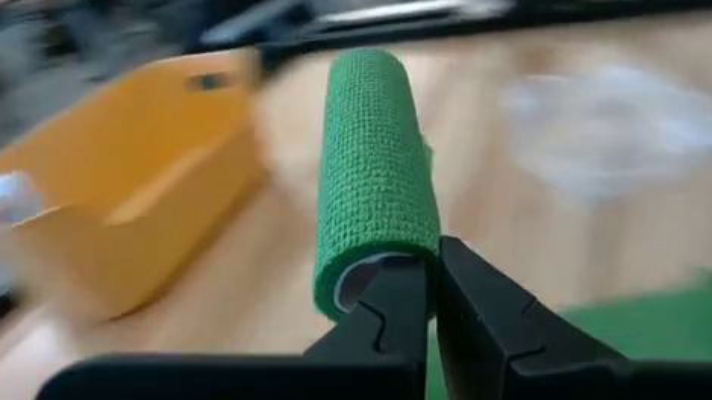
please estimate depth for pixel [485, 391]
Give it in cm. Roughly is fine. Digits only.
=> 7
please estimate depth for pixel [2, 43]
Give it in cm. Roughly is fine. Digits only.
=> 361
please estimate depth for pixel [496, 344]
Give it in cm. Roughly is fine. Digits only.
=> 6
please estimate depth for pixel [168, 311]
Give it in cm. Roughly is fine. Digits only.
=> 40
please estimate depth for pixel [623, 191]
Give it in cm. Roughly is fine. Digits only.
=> 36
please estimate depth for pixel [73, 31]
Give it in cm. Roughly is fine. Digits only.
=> 340
